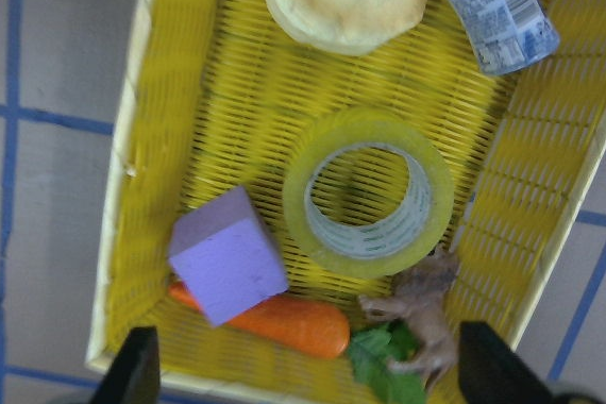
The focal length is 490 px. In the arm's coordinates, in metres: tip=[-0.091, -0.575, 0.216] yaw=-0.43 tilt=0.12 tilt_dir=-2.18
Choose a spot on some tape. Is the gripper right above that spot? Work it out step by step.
Tape: at (381, 248)
Going straight down, the gripper lands at: (294, 189)
Gap right in the picture ≈ 0.060 m
Gap up in the picture ≈ -0.046 m
Picture right, in the arm's axes = (cos(yaw), sin(yaw)) = (cos(-0.43), sin(-0.43)) = (0.909, -0.417)
Picture up, in the arm's axes = (-sin(yaw), cos(yaw)) = (0.417, 0.909)
Move = gap right * picture right + gap up * picture up = 0.060 * (0.909, -0.417) + (-0.046) * (0.417, 0.909) = (0.035, -0.067) m
New position = tip + move = (-0.091, -0.575) + (0.035, -0.067) = (-0.056, -0.642) m
Length of the move = sqrt(0.035^2 + (-0.067)^2) = 0.076 m
Lined up (within 0.02 m)? 0.076 >= 0.02, so no
